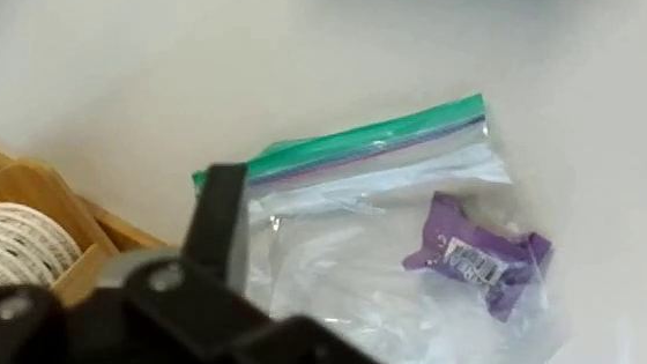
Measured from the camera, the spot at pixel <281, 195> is 45.8 cm away.
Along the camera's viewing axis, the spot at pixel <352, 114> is 43.7 cm out.
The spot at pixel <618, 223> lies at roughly 41.9 cm from the camera.
